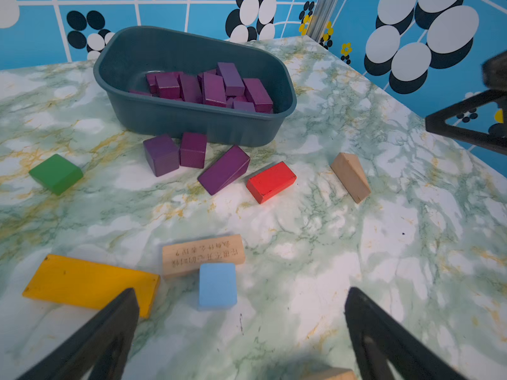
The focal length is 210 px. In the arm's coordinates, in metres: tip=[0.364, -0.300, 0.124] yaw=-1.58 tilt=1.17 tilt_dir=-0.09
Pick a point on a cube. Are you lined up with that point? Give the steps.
Cube: pixel (218, 289)
Going straight down, the gripper lands at: (211, 330)
Error right in the image ≈ 0.001 m
Error up in the image ≈ 0.023 m
Image right, in the arm's axes = (cos(yaw), sin(yaw)) = (cos(-1.58), sin(-1.58)) = (-0.009, -1.000)
Image up, in the arm's axes = (-sin(yaw), cos(yaw)) = (1.000, -0.009)
Move = error right * image right + error up * image up = 0.001 * (-0.009, -1.000) + 0.023 * (1.000, -0.009) = (0.023, -0.001) m
Goal = tip + move = (0.364, -0.300) + (0.023, -0.001) = (0.387, -0.301) m
Length of the move = sqrt(0.023^2 + (-0.001)^2) = 0.023 m
Lined up (within 0.02 m)? 0.023 >= 0.02, so no
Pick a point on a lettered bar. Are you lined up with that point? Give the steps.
Lettered bar: pixel (202, 254)
Going straight down, the gripper lands at: (211, 330)
Error right in the image ≈ -0.013 m
Error up in the image ≈ 0.054 m
Image right, in the arm's axes = (cos(yaw), sin(yaw)) = (cos(-1.58), sin(-1.58)) = (-0.009, -1.000)
Image up, in the arm's axes = (-sin(yaw), cos(yaw)) = (1.000, -0.009)
Move = error right * image right + error up * image up = -0.013 * (-0.009, -1.000) + 0.054 * (1.000, -0.009) = (0.054, 0.013) m
Goal = tip + move = (0.364, -0.300) + (0.054, 0.013) = (0.418, -0.287) m
Length of the move = sqrt(0.054^2 + 0.013^2) = 0.056 m
Lined up (within 0.02 m)? 0.056 >= 0.02, so no
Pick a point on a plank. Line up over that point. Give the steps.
Plank: pixel (81, 282)
Going straight down, the gripper lands at: (211, 330)
Error right in the image ≈ -0.105 m
Error up in the image ≈ 0.025 m
Image right, in the arm's axes = (cos(yaw), sin(yaw)) = (cos(-1.58), sin(-1.58)) = (-0.009, -1.000)
Image up, in the arm's axes = (-sin(yaw), cos(yaw)) = (1.000, -0.009)
Move = error right * image right + error up * image up = -0.105 * (-0.009, -1.000) + 0.025 * (1.000, -0.009) = (0.026, 0.105) m
Goal = tip + move = (0.364, -0.300) + (0.026, 0.105) = (0.390, -0.195) m
Length of the move = sqrt(0.026^2 + 0.105^2) = 0.108 m
Lined up to begin with (within 0.02 m)? 0.108 >= 0.02, so no
